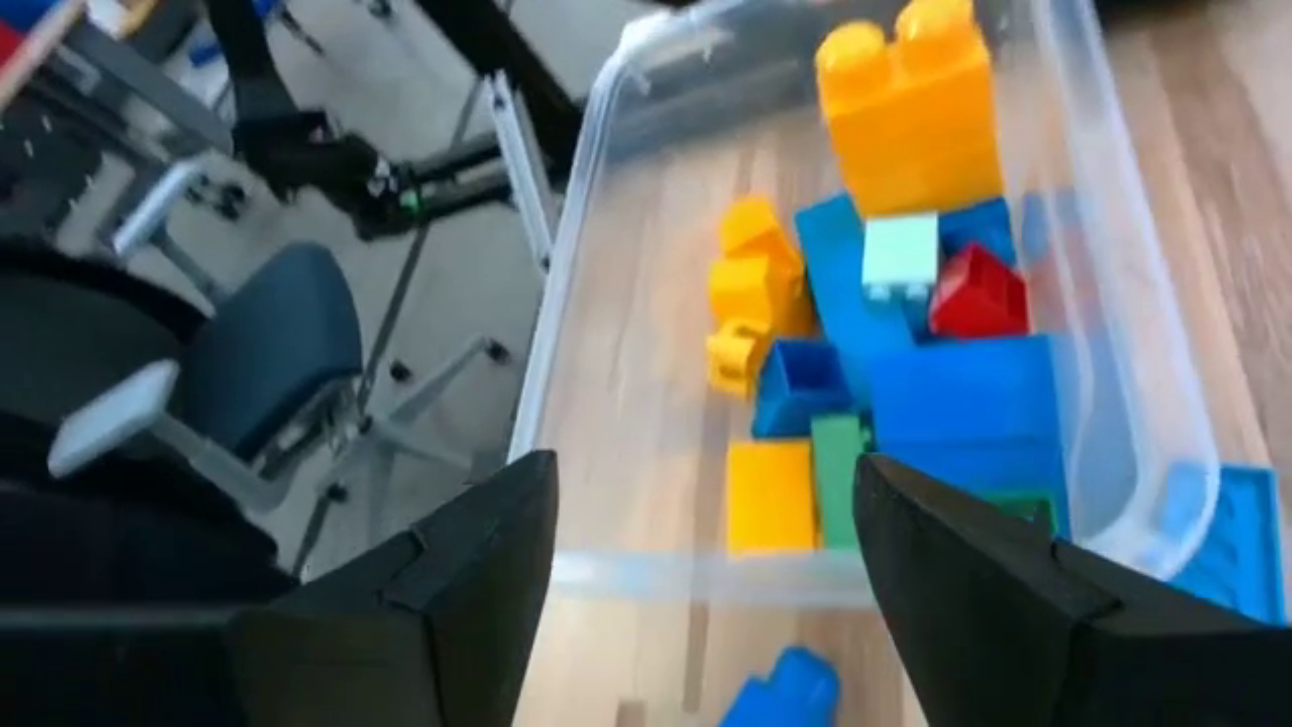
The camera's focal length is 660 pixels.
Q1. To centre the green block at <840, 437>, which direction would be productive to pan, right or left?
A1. Right.

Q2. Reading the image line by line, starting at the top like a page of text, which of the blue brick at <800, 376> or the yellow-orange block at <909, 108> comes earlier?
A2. The yellow-orange block.

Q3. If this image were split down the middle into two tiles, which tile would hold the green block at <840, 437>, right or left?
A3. Right.

